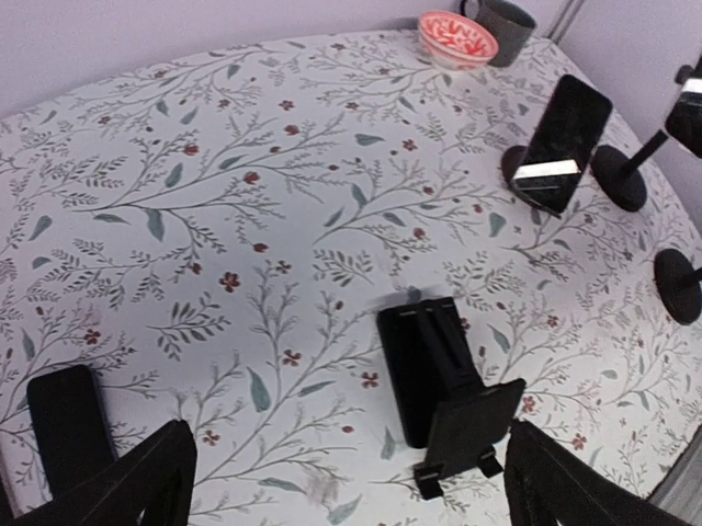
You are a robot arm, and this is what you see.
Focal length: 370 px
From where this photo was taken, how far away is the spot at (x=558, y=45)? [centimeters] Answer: 64 cm
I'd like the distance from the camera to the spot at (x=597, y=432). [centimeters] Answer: 28 cm
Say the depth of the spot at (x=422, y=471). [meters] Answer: 0.24 m
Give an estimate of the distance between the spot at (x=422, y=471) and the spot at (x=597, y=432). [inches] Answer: 8 in
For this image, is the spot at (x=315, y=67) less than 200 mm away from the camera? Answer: nope
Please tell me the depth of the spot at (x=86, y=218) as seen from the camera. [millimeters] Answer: 292 mm
